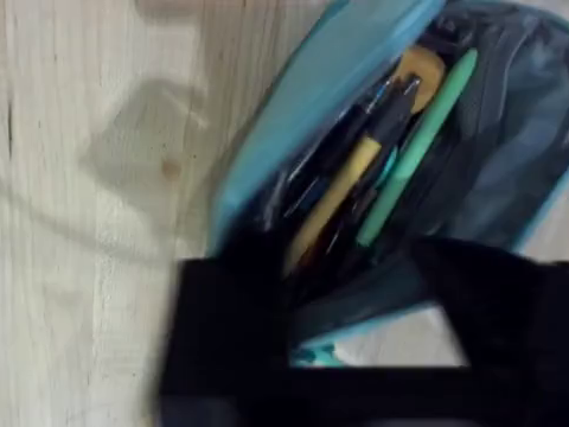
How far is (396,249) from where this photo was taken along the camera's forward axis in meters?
0.24

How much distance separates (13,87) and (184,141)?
90mm

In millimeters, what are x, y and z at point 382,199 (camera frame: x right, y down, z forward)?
(53, -7, 241)

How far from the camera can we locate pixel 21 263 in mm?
243

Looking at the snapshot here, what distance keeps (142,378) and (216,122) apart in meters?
0.18

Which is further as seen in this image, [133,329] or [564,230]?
[564,230]

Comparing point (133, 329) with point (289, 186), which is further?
point (133, 329)

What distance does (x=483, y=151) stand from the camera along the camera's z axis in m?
0.22

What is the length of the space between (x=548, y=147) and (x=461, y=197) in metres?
0.04

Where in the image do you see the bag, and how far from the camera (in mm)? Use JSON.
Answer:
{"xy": [538, 154], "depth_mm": 201}

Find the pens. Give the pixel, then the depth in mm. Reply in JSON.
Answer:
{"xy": [413, 159], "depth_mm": 236}

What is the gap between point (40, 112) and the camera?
0.22 metres

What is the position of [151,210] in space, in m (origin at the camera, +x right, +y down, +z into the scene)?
(-0.079, -0.002, 0.249)

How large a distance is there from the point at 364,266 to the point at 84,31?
19.4 cm

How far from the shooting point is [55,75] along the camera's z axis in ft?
0.70

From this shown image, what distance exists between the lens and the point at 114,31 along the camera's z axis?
21.4 centimetres

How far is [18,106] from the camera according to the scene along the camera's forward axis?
0.21 metres

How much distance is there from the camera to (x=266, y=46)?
0.23m
